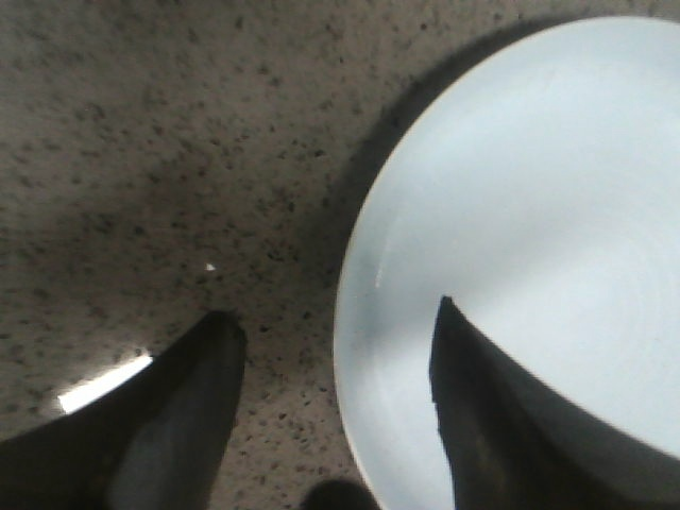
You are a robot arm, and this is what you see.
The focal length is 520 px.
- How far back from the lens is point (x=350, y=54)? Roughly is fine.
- 15 cm
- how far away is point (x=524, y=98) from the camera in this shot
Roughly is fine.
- 15 cm
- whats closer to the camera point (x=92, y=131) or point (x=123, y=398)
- point (x=123, y=398)
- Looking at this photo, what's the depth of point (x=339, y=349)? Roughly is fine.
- 14 cm
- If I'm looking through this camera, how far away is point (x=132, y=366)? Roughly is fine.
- 15 cm
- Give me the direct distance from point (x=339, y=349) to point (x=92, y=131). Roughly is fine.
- 9 cm
